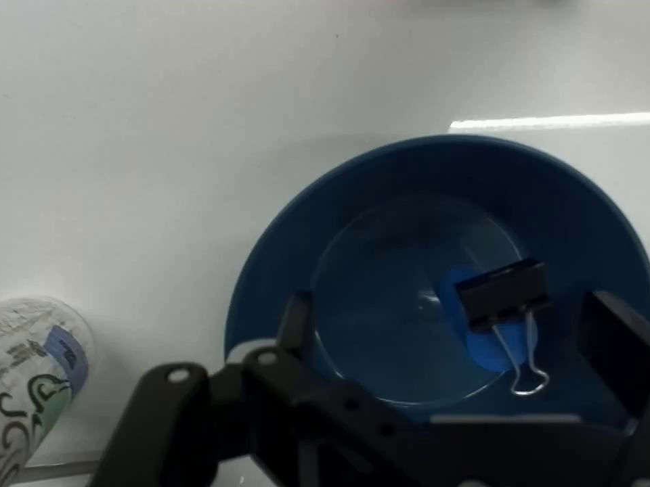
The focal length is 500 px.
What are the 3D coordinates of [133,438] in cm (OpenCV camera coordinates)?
(-3.4, 3.5, 9.2)

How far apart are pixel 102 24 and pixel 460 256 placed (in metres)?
0.201

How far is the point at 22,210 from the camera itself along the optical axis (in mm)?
254

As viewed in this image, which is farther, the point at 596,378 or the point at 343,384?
the point at 596,378

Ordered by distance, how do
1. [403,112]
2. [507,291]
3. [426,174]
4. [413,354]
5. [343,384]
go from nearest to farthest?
1. [343,384]
2. [507,291]
3. [426,174]
4. [403,112]
5. [413,354]

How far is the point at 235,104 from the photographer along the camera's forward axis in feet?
0.784

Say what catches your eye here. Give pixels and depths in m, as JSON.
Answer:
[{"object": "black paper clip", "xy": [504, 293], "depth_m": 0.188}]

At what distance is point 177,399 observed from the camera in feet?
0.334

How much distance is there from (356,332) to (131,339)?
119mm

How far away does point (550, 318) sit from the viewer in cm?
24.4

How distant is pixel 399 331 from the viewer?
26.1cm

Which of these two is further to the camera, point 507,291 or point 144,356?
point 144,356

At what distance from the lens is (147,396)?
0.104 meters

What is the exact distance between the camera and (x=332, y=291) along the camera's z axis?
255 millimetres

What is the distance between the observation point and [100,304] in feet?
0.869

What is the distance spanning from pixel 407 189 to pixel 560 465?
0.541 ft

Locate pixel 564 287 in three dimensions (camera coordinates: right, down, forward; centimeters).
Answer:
(11.5, 2.1, 23.2)

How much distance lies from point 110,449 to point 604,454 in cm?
8.7
